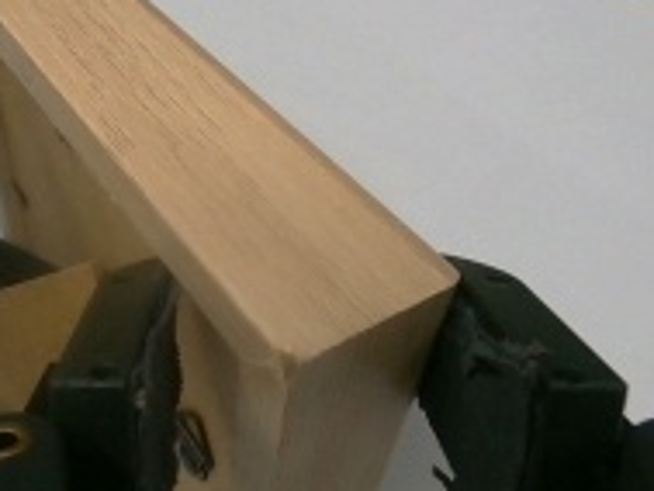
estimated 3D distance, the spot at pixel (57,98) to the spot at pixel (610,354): 173 millimeters
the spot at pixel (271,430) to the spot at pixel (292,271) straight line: 18 millimeters
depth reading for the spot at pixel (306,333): 77 millimeters
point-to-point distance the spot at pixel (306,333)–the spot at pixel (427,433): 137 millimeters
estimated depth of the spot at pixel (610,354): 222 millimeters
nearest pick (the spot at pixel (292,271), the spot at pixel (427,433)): The spot at pixel (292,271)
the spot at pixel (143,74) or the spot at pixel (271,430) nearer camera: The spot at pixel (271,430)
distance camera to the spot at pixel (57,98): 107 millimeters
